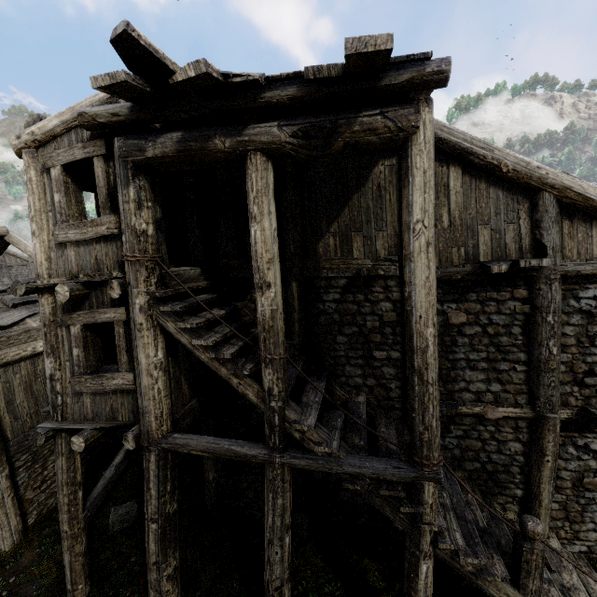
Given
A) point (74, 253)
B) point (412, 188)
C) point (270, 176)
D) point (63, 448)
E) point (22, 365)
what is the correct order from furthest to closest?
1. point (22, 365)
2. point (63, 448)
3. point (74, 253)
4. point (270, 176)
5. point (412, 188)

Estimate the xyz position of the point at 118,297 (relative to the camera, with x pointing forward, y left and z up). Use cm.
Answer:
(509, 306, 2)

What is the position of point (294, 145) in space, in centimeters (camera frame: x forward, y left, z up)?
(421, 6, 215)

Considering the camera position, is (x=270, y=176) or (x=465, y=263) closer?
(x=270, y=176)

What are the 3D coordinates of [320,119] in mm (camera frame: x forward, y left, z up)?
(4039, -297, 2417)

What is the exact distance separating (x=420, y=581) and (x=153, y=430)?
4979 millimetres

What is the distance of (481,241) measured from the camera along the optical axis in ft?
19.3

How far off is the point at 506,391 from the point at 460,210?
3.80 meters

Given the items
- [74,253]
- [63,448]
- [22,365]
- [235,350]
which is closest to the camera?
[235,350]

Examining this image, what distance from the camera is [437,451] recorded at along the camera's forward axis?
439cm

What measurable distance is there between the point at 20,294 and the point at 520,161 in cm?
937

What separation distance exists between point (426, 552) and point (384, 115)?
6381mm

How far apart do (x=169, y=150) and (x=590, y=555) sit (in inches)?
445

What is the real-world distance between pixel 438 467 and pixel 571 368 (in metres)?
3.73

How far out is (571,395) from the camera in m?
5.86

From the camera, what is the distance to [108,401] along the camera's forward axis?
18.8ft

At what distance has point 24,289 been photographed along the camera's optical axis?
17.7 feet

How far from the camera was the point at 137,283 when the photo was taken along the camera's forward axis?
5016 mm

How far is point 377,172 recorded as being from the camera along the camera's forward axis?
19.9ft

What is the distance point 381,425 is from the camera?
6.19 meters

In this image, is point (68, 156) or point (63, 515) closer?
point (68, 156)

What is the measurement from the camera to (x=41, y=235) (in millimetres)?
5523

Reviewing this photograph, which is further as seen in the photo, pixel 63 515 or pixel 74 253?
pixel 63 515
